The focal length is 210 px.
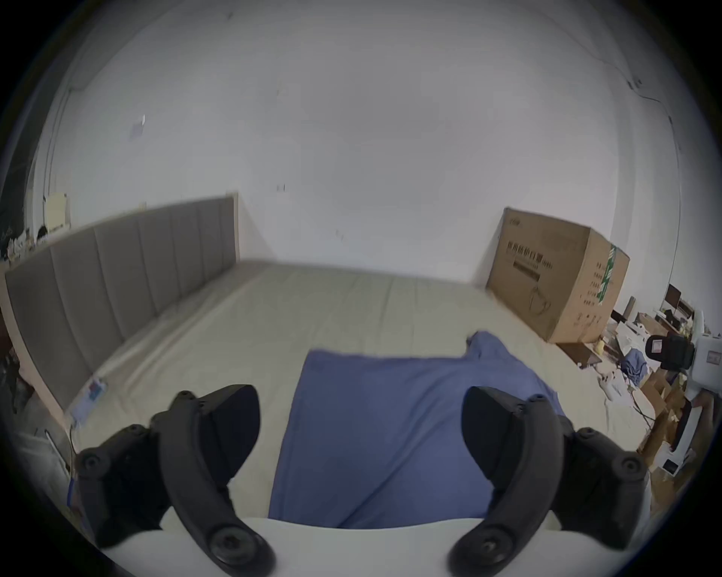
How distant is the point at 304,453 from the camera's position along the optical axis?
274 millimetres

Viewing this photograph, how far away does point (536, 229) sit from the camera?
76.9 cm

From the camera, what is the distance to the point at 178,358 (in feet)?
1.271

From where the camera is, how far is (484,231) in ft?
3.498

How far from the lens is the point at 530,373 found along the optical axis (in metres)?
0.478

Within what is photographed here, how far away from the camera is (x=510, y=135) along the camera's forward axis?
80.4 cm

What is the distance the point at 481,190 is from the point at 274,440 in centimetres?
132.7

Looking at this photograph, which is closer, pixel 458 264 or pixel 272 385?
pixel 272 385

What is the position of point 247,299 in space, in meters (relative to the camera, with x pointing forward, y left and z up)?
(0.701, 0.410, -0.038)

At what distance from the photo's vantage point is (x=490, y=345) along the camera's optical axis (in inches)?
22.76

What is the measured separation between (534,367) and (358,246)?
95.7 centimetres

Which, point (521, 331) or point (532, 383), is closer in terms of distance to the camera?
point (532, 383)

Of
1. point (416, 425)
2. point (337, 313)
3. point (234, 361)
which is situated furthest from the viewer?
point (337, 313)

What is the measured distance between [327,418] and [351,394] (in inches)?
3.08

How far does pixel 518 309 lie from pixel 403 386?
0.817 metres

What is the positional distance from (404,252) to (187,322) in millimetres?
1026

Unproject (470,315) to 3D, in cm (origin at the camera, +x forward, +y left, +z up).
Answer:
(79.3, -44.3, -10.7)

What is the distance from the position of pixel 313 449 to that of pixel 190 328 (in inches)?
19.78

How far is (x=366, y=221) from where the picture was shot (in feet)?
3.470

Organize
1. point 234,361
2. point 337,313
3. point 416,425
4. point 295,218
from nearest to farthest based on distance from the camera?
point 416,425 → point 234,361 → point 337,313 → point 295,218

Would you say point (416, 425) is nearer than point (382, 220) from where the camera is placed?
Yes

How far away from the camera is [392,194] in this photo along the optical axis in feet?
3.273

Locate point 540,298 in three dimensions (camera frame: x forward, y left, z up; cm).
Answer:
(72.9, -79.0, -3.8)
